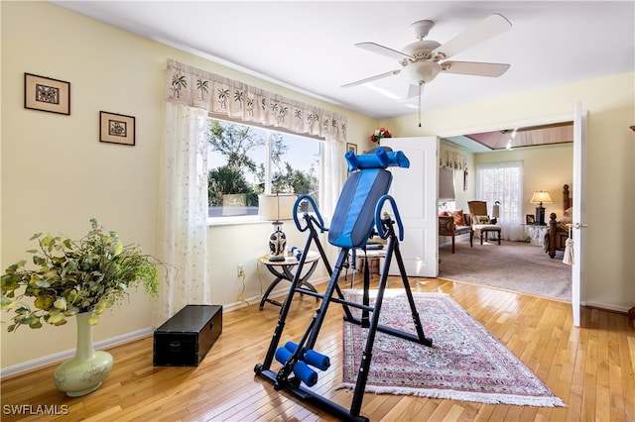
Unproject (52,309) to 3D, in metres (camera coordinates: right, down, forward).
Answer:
(-1.47, 0.55, 1.67)

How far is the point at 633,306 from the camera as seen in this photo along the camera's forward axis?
3104 mm

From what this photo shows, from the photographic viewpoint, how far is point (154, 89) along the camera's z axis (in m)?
2.56

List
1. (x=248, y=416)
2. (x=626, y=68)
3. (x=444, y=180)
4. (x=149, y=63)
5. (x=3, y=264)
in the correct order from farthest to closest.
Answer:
(x=444, y=180) → (x=626, y=68) → (x=149, y=63) → (x=3, y=264) → (x=248, y=416)

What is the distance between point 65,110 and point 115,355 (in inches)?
71.6

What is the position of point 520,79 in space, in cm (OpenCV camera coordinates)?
(225, -146, 334)

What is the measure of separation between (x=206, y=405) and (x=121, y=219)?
5.13 feet

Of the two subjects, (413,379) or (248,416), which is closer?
(248,416)

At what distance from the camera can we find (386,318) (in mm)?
2924

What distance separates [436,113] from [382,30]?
2.51 metres

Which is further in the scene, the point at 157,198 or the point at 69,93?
the point at 157,198

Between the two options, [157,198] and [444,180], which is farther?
[444,180]

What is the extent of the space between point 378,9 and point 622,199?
3.22 m

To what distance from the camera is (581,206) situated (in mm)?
2789

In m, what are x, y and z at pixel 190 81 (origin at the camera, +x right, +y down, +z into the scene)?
(-1.14, -1.16, 2.69)

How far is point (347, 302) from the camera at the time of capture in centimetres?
208

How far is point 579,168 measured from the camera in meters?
2.70

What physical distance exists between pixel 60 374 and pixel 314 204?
1.85 meters

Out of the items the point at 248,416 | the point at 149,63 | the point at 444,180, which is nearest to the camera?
the point at 248,416

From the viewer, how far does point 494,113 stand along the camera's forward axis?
3988 mm

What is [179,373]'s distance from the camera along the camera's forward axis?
2.01 meters

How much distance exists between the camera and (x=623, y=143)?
3.13 m

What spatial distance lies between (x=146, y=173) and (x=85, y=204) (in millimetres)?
486
